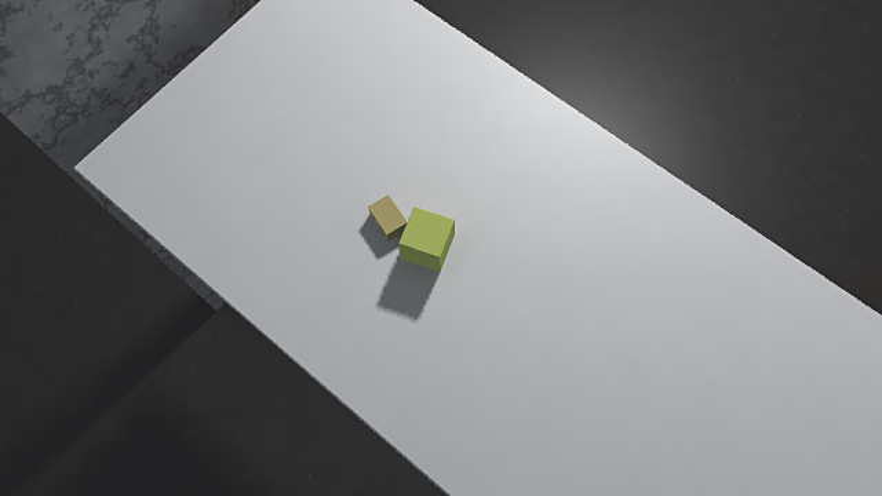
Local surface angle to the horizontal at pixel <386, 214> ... 0 deg
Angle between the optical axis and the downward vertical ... 21 deg
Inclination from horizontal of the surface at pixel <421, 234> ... 0 deg
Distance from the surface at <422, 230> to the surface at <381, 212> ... 8 centimeters
